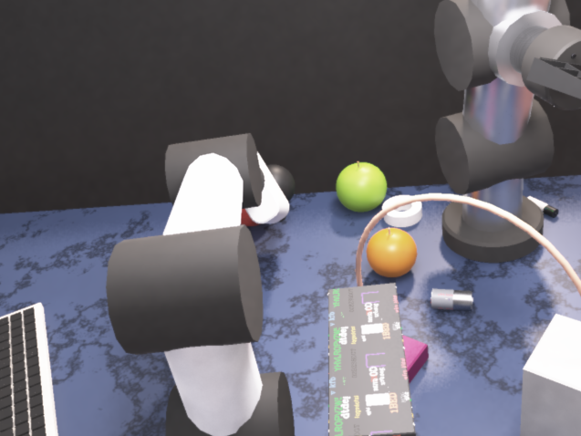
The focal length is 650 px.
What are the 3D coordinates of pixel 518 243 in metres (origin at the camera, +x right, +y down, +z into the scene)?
(0.309, 0.035, 0.879)

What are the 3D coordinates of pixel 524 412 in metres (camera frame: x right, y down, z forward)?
(0.225, 0.187, 0.621)

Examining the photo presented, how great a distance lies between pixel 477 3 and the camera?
71.2 cm

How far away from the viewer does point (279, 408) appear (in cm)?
52.6

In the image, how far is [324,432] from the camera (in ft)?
2.361

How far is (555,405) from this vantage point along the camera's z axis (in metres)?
0.589

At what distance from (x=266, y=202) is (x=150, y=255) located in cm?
41.3

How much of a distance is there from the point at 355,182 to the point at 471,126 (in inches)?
9.31

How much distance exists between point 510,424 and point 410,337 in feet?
0.543

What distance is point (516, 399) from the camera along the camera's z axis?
2.337ft

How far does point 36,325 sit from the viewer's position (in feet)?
3.086

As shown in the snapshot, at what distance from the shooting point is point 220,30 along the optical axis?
127.3 cm

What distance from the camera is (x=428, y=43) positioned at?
1.229 meters

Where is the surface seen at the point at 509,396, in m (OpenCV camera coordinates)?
(0.242, 0.197, 0.717)

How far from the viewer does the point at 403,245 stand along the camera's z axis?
2.875 ft
